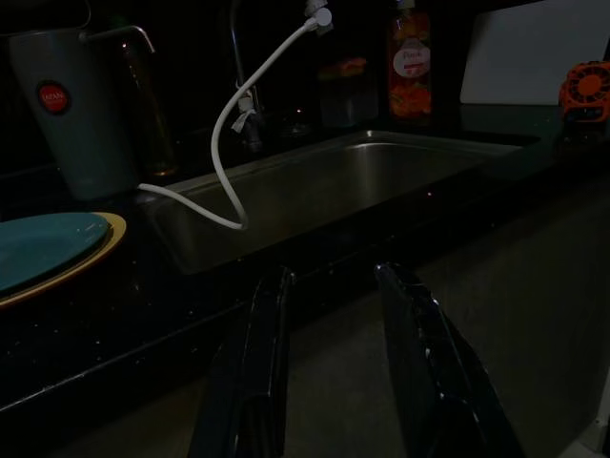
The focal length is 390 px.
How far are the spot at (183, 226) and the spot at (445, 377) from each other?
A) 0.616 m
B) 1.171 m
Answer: A)
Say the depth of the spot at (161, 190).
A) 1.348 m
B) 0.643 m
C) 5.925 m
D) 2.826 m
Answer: B)
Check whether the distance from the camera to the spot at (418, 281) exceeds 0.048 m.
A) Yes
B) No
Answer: A)
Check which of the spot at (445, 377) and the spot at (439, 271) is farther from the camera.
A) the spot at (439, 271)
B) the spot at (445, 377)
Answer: A)
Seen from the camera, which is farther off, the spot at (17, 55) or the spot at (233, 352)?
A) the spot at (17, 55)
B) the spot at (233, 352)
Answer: A)
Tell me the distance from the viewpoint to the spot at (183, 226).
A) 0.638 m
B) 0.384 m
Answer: A)
